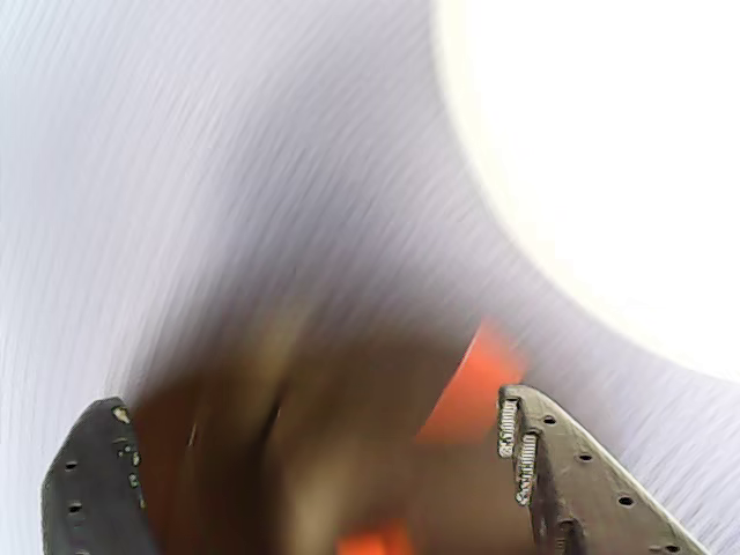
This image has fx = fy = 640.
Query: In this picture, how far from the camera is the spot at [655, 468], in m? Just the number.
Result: 0.21
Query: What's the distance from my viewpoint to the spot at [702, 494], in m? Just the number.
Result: 0.21
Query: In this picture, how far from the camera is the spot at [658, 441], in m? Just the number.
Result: 0.21
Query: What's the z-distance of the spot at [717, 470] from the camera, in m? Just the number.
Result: 0.21
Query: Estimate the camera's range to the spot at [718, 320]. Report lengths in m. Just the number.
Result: 0.20
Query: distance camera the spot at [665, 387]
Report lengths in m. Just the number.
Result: 0.21
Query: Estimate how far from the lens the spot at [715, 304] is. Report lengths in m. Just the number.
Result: 0.20
